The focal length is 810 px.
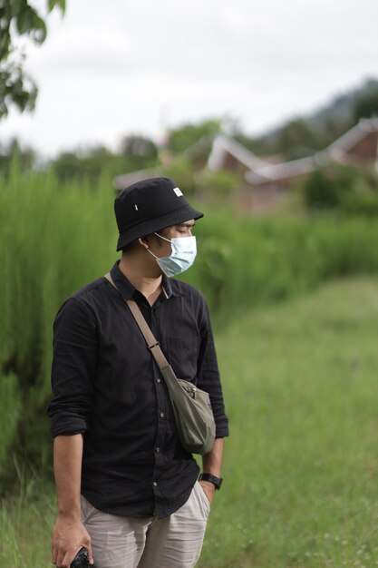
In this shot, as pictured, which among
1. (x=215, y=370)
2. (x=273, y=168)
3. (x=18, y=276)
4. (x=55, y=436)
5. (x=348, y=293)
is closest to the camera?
(x=55, y=436)

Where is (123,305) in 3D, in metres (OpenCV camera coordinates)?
(-0.19, 0.06, 2.31)

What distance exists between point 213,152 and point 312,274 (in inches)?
1589

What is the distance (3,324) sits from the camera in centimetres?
427

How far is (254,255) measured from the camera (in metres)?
12.4

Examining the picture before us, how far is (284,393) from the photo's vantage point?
6.76 m

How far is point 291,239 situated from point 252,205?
37.3m

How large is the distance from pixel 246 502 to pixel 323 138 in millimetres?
70588

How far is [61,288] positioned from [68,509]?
248 centimetres

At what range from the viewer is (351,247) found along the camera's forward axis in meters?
17.0

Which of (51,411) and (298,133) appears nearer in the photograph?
(51,411)

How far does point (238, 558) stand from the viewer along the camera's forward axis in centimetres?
381

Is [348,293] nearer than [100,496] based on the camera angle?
No

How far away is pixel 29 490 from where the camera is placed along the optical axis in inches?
162

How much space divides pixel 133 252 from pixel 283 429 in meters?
3.73

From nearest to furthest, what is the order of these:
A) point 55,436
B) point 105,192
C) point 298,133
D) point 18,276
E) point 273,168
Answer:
point 55,436 → point 18,276 → point 105,192 → point 273,168 → point 298,133

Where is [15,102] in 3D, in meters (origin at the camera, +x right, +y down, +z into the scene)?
(-0.77, -0.80, 3.59)

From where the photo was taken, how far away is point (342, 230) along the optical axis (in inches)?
671

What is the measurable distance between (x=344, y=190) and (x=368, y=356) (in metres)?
22.1

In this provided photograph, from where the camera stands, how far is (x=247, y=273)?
12203 millimetres

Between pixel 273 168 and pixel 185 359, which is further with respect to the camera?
pixel 273 168

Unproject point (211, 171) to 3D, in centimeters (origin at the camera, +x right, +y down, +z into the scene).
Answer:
(115, -574, 4122)

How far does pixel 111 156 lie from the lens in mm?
47312
